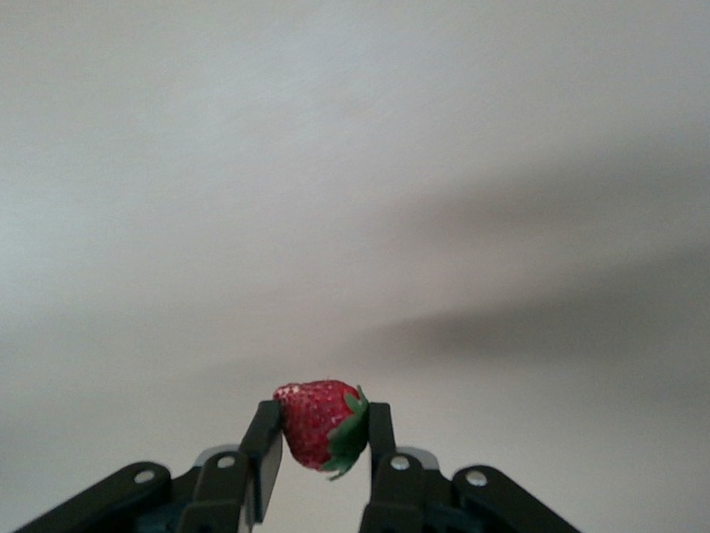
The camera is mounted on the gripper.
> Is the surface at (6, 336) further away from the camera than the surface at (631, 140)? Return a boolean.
True
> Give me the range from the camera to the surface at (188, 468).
12.7 inches.
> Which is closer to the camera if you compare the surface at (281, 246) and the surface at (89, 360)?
The surface at (281, 246).
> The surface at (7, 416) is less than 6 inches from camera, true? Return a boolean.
False
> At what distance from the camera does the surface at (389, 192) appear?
9.5 inches.
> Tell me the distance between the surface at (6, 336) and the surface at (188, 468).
6.5 inches.
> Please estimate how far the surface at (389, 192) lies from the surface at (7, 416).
13.6 inches.
